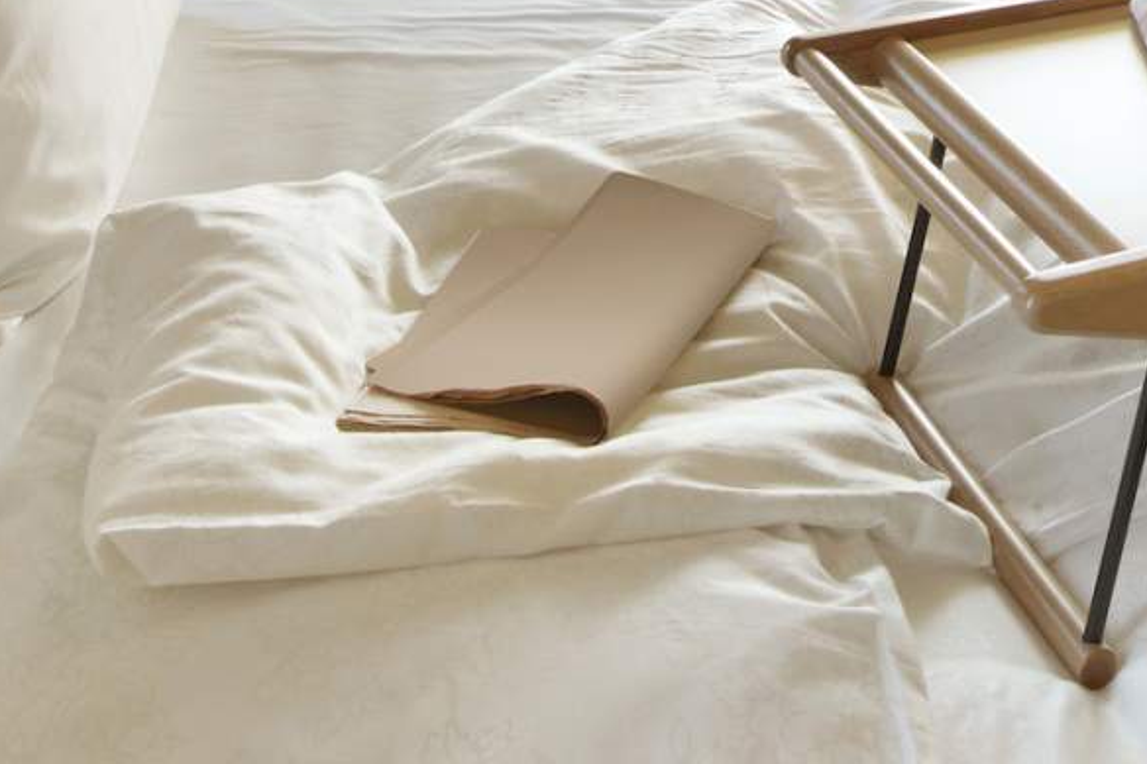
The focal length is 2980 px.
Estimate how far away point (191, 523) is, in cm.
162.0
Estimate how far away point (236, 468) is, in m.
1.673
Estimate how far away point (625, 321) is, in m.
1.905
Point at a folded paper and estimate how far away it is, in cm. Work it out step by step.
Pixel: (564, 317)
Endpoints: (348, 429), (759, 217)
Size in the image = sqrt((759 - 348)^2 + (429 - 217)^2) = 462 px
Physical size ≈ 29.8 cm
Depth = focal length * physical size / size in the image = 2980 * 29.8 / 462 = 192.2 cm
